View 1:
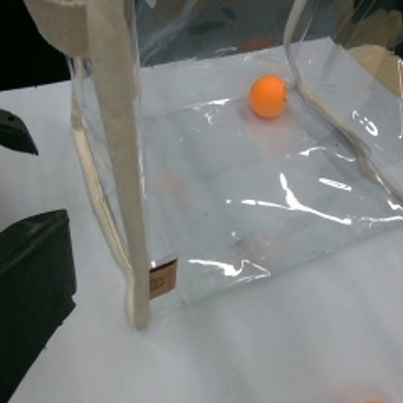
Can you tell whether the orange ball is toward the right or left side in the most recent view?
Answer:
Right
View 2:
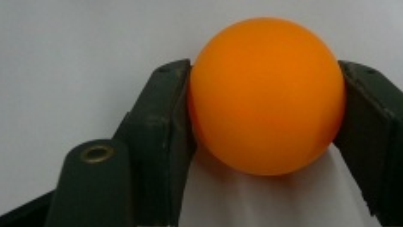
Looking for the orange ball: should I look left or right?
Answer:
Right
